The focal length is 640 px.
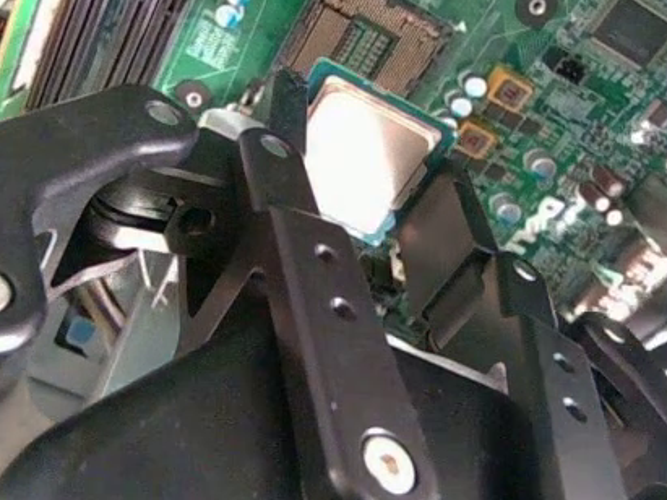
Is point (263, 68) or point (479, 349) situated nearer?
point (479, 349)

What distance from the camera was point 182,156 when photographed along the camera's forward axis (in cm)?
10.2

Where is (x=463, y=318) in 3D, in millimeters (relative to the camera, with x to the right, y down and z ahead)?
(24, 13, 123)

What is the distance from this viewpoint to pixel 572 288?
240 millimetres

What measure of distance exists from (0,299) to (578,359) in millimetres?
80

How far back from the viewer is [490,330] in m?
0.11

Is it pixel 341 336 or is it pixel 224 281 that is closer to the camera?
pixel 341 336

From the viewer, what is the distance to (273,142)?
0.11 m

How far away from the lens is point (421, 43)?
185 millimetres

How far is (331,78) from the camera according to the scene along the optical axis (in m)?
0.14

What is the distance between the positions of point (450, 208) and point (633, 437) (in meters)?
0.06

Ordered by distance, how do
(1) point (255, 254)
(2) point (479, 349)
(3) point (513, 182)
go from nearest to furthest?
(1) point (255, 254), (2) point (479, 349), (3) point (513, 182)

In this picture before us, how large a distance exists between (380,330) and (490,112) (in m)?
0.14

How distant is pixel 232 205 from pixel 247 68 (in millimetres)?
98

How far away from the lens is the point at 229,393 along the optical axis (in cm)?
7.0

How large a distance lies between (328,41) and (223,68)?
0.03m

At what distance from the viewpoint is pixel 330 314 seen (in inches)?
3.11

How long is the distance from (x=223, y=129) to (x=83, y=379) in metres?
0.20

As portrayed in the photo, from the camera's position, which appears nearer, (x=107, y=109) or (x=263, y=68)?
(x=107, y=109)

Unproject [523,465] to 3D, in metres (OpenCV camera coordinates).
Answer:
(0.023, 0.026, 0.082)

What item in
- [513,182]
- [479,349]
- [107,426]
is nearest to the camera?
[107,426]

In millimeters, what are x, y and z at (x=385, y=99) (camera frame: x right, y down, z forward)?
(12, -34, 142)

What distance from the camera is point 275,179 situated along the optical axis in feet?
0.34
